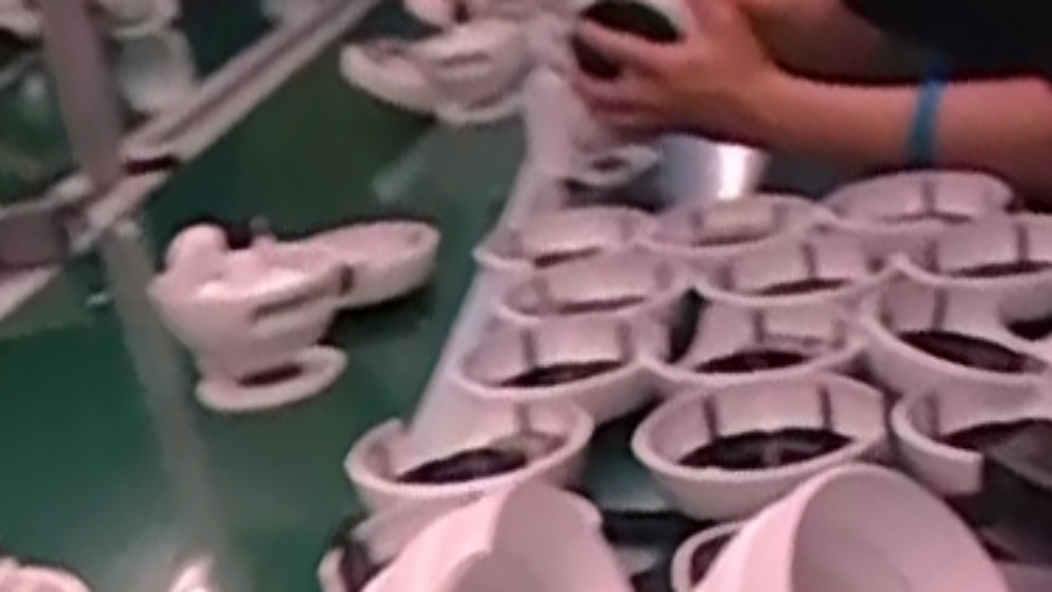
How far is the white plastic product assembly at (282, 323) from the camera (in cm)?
116.4
